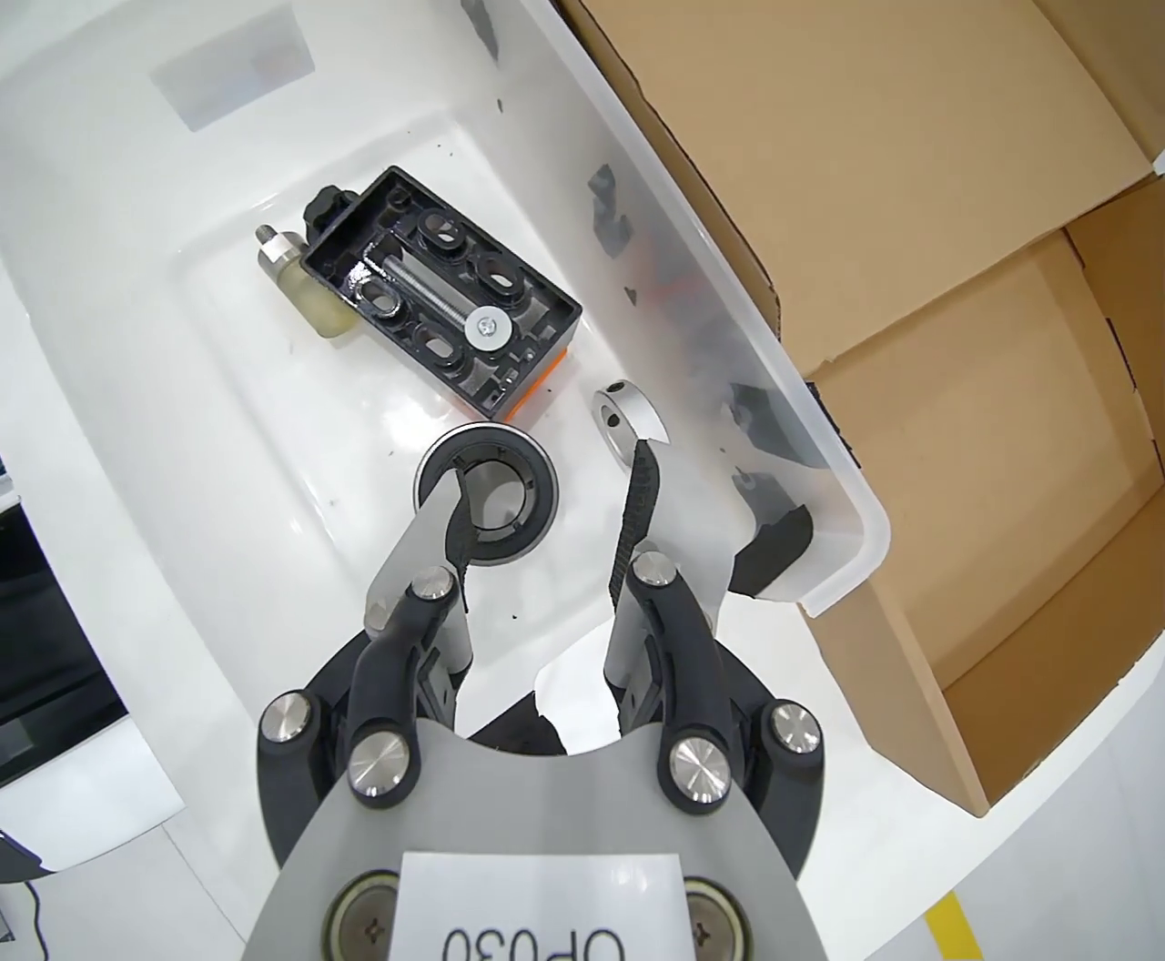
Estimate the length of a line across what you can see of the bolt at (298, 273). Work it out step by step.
Physical size ≈ 6.7 cm
Endpoints: (260, 227), (347, 331)
Size in the image = √((347 − 260)² + (331 − 227)²) = 136 px
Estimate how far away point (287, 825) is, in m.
0.063
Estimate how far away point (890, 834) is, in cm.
23.3
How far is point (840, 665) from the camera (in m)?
0.221
